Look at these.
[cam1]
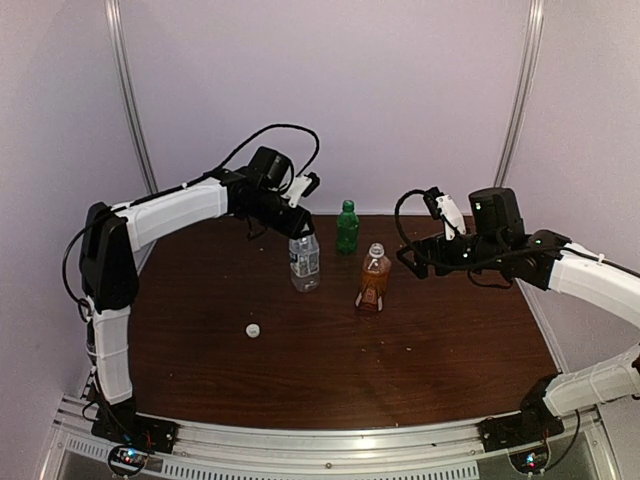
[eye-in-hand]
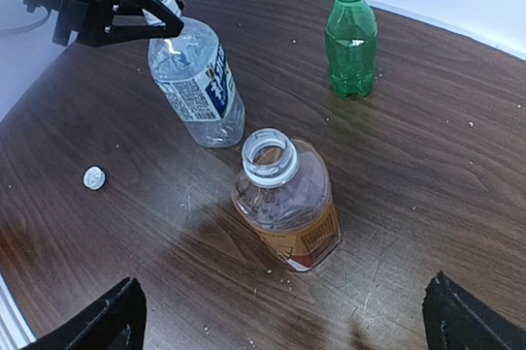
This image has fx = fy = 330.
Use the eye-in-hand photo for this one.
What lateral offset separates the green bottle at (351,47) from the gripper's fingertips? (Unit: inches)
2.9 inches to the right or so.
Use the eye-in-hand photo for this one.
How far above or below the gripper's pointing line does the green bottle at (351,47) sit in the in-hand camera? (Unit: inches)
Around 1.2 inches up, I think.
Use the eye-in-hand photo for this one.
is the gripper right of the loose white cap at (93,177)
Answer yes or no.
Yes
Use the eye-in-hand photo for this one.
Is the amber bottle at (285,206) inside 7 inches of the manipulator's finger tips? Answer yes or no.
Yes
